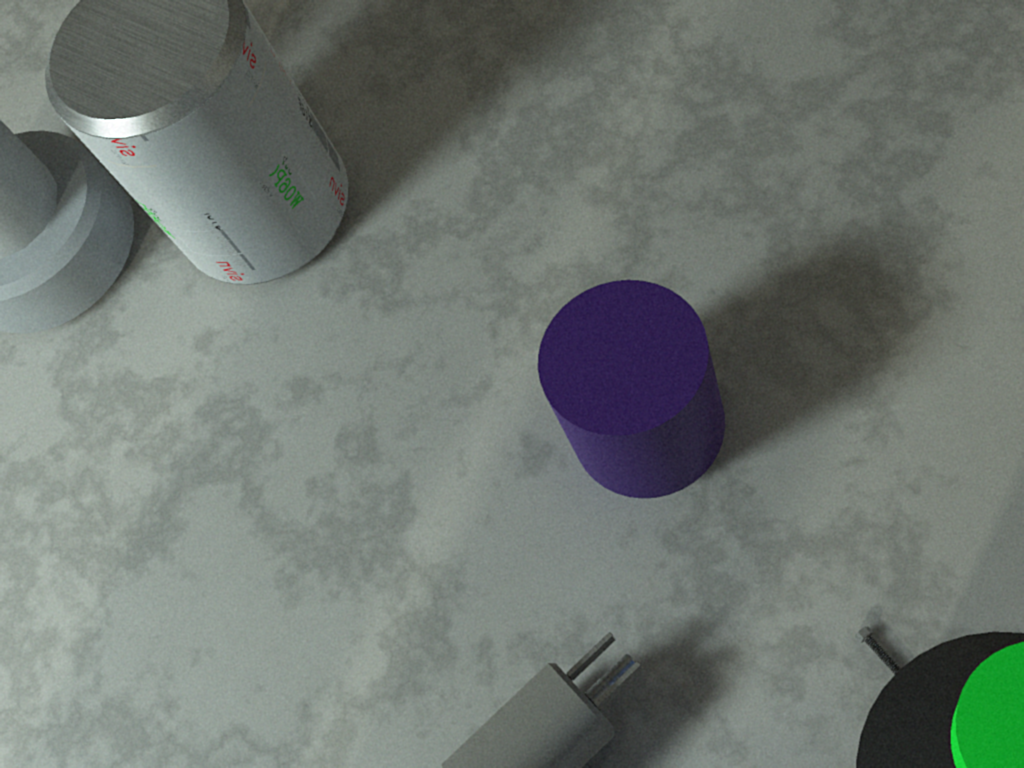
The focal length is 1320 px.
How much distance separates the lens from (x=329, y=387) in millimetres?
501

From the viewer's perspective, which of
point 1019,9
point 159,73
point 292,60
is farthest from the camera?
point 292,60

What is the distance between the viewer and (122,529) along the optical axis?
1.629ft

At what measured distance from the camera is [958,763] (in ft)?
0.730

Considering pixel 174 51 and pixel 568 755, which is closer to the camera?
pixel 568 755

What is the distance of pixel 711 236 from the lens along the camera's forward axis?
489mm

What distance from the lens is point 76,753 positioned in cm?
46.3

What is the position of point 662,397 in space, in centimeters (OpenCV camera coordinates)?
(4.6, 0.4, 40.4)

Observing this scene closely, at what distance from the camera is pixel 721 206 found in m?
0.494

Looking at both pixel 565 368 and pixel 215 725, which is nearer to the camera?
pixel 565 368

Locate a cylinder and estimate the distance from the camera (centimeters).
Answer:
[634, 387], 40.8 centimeters

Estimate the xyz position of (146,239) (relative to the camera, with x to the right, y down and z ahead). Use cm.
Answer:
(-15.3, -6.0, 55.2)

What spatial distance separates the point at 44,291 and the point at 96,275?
2.2 cm

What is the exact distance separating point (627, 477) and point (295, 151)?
172 mm

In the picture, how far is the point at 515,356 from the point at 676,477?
0.271ft

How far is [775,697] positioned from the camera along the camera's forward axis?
41.6cm

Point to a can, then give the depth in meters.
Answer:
(201, 131), 0.441 meters

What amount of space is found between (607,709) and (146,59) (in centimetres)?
26.3

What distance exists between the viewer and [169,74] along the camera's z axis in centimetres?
43.6
